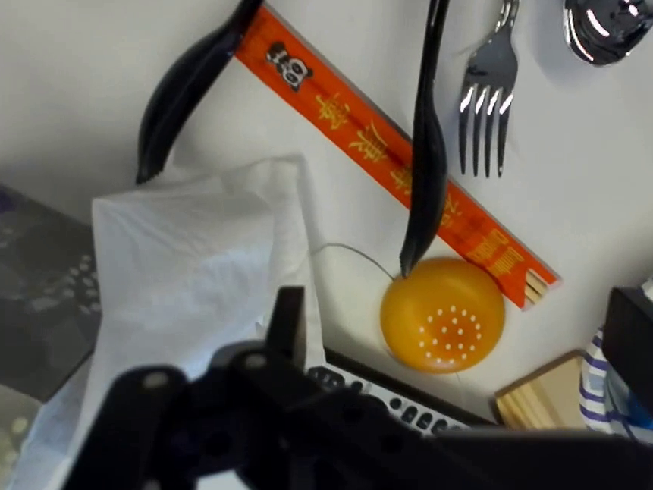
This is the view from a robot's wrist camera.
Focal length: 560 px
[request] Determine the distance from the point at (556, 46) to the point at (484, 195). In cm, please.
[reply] 8.3 centimeters
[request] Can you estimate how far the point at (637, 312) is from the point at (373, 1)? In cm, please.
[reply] 19.5 centimeters
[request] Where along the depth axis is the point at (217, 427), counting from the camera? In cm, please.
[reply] 11.4 centimeters
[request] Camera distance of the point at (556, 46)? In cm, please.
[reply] 27.3 centimeters
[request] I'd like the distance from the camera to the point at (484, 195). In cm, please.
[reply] 30.4 centimeters
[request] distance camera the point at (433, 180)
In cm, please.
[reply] 26.7 centimeters
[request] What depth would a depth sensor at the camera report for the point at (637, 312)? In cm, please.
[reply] 13.9 centimeters
